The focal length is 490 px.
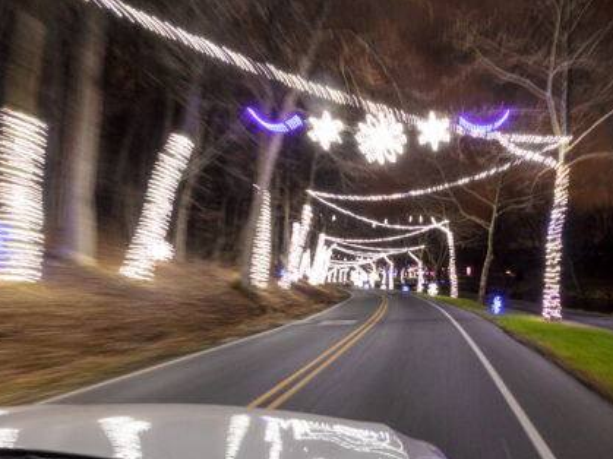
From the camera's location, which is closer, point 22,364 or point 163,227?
point 22,364

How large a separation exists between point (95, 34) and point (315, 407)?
13.9 meters

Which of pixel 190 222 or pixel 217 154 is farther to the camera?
pixel 190 222

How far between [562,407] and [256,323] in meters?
11.9

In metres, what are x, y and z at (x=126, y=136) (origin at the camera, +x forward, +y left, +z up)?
(31.92, 11.52, 5.89)

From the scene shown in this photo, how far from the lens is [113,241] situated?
27.5 meters

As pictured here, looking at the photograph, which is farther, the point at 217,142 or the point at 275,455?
the point at 217,142

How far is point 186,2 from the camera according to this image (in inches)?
535

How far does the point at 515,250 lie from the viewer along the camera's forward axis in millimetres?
79023

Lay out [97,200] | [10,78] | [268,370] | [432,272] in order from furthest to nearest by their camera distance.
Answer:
[432,272] > [97,200] > [10,78] > [268,370]

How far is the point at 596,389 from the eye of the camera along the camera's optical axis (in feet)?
23.6

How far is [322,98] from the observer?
775 inches

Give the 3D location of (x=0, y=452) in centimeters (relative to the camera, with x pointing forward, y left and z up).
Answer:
(238, 152, -111)

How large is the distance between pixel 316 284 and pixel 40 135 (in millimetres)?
39233

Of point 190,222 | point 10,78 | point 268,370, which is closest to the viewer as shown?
point 268,370

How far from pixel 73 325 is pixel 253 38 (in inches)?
424

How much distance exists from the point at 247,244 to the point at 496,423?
1632 centimetres

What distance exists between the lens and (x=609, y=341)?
41.3 feet

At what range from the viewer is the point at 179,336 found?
1295 centimetres

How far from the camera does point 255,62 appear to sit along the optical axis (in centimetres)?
1663

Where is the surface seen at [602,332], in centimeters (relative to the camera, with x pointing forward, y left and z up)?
(1493, -919, -322)

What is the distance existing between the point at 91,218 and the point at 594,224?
53.4m

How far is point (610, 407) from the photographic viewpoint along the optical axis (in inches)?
244
